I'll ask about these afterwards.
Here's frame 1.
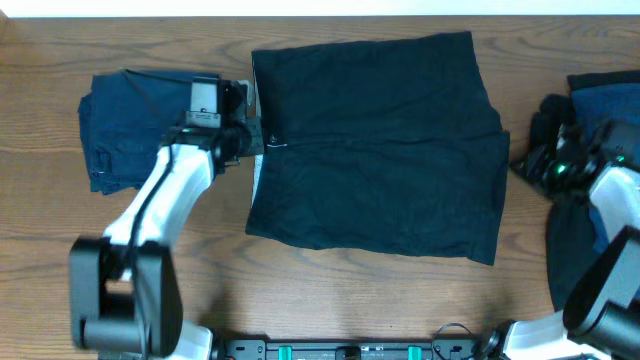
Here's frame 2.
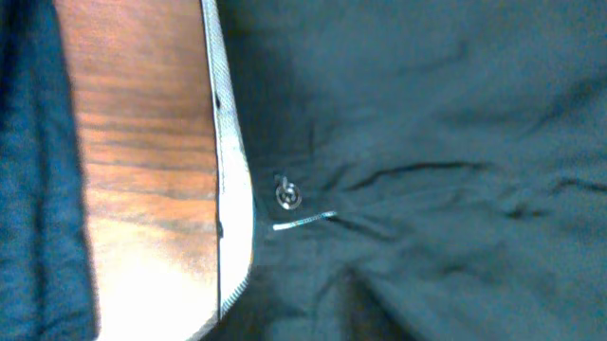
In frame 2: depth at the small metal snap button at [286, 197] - 19 cm
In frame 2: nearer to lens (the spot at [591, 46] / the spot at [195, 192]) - The spot at [195, 192]
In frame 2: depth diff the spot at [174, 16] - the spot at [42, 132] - 3 cm
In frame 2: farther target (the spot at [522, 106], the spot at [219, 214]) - The spot at [522, 106]
